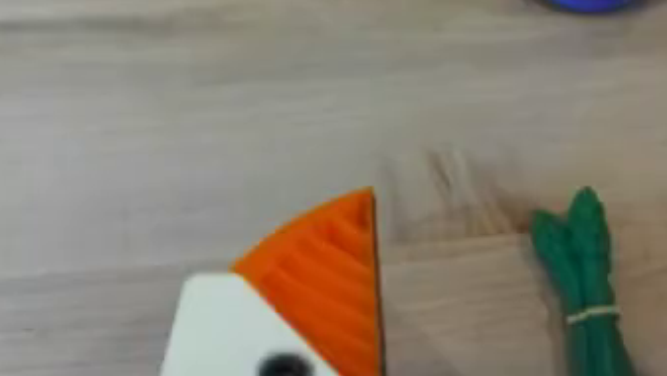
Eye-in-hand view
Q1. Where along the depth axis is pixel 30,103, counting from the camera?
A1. approx. 202mm

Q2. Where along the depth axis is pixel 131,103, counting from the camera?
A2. approx. 205mm

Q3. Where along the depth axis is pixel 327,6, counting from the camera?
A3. approx. 226mm

